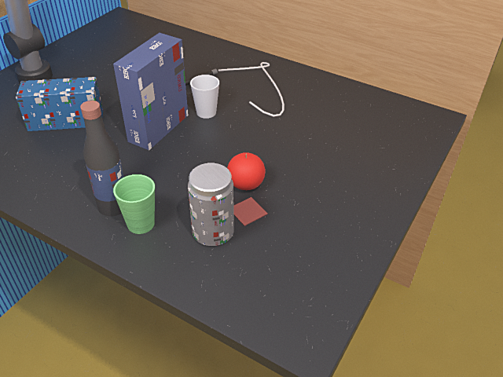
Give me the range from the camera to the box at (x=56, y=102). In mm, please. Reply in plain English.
I'd say 1140mm.

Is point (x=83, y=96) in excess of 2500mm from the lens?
No

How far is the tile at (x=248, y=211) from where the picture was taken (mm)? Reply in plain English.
Approximately 1007mm.

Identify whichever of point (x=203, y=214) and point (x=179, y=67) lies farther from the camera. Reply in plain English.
Point (x=179, y=67).

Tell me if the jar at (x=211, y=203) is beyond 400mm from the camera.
Yes

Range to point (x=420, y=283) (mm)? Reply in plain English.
The depth is 1831mm.

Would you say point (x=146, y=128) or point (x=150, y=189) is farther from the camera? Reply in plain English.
Point (x=146, y=128) lies farther out.

